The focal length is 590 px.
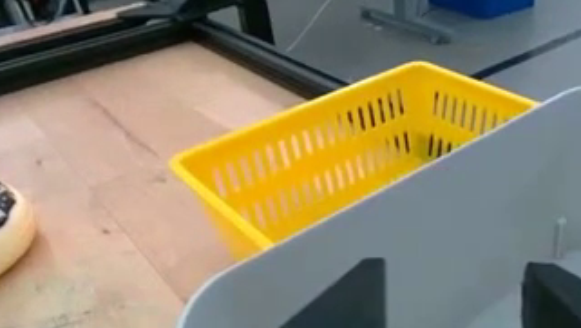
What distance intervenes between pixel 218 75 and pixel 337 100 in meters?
0.225

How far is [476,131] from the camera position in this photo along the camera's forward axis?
28.8 cm

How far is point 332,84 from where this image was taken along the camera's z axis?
16.14 inches

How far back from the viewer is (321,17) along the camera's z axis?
10.798ft

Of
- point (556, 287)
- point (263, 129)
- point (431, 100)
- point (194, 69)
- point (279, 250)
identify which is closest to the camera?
point (556, 287)

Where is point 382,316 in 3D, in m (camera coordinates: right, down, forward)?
(0.015, 0.024, 0.090)

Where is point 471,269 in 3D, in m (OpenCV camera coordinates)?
(0.069, 0.040, 0.214)

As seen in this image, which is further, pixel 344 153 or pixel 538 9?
pixel 538 9

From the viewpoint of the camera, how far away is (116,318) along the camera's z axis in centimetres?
26.9

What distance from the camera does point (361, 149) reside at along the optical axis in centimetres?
31.1

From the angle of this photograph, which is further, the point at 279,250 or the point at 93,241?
the point at 93,241

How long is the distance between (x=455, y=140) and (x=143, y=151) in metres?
0.207

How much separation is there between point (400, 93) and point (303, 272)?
0.567ft

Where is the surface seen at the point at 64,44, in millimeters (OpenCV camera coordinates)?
(-202, -109, 580)

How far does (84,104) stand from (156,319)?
270mm

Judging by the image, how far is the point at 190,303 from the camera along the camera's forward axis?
5.74 inches

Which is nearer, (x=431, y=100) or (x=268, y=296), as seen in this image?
(x=268, y=296)

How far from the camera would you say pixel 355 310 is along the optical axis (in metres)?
0.080

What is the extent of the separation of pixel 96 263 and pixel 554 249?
22.0 centimetres

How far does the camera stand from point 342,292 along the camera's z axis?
0.088m

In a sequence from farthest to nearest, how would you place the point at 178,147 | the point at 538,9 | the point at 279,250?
the point at 538,9
the point at 178,147
the point at 279,250

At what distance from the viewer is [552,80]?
223.6cm

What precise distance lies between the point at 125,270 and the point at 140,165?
0.104m
